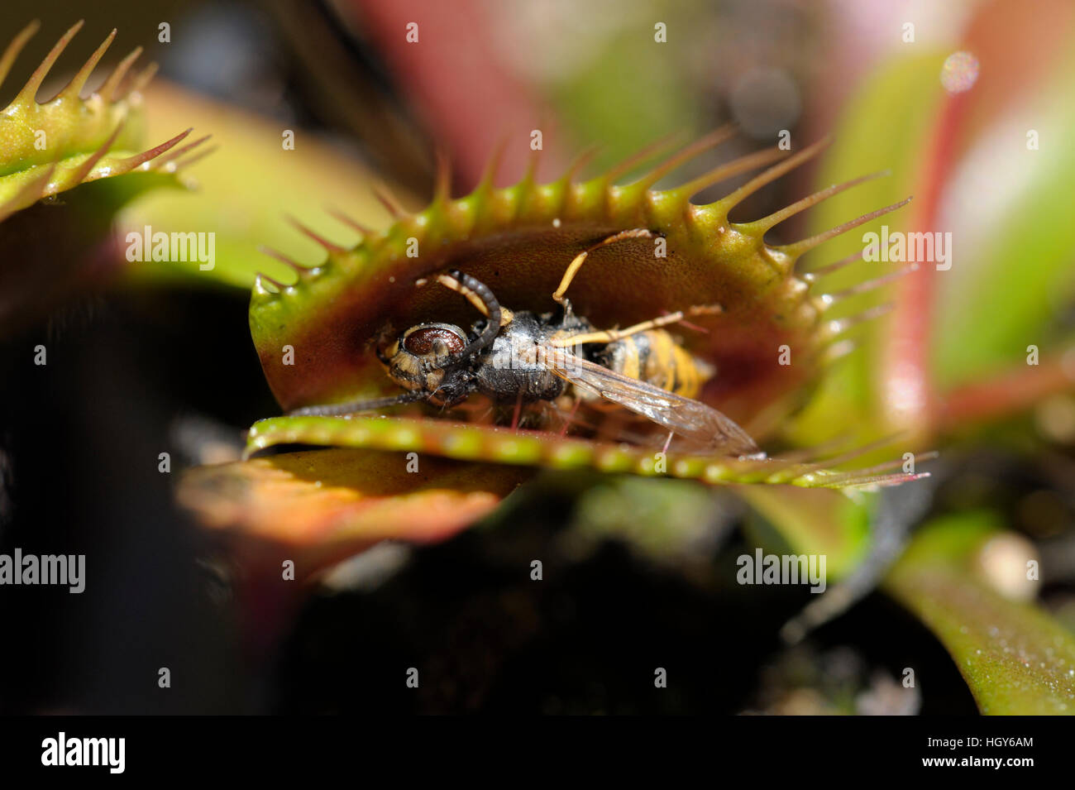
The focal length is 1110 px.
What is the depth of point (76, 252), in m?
0.047
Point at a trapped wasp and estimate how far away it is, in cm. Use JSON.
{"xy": [555, 365], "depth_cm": 4.7}
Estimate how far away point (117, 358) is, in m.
0.051
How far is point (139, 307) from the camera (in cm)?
5.1
